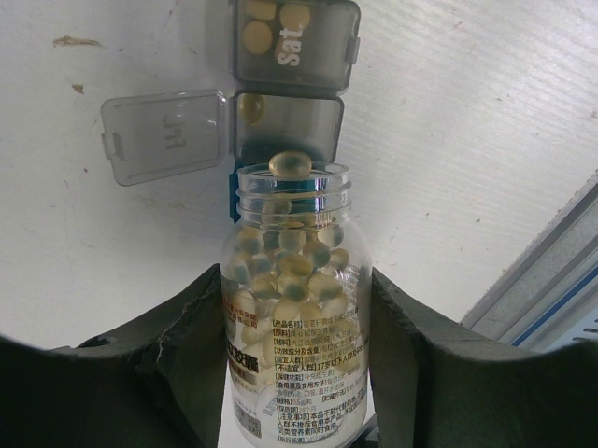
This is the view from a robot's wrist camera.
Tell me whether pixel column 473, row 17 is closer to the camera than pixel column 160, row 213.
yep
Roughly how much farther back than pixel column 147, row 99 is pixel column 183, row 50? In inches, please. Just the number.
0.9
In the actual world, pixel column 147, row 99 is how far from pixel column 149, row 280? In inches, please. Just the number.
4.6
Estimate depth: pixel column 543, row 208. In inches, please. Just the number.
7.4
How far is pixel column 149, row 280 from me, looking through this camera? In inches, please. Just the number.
7.8
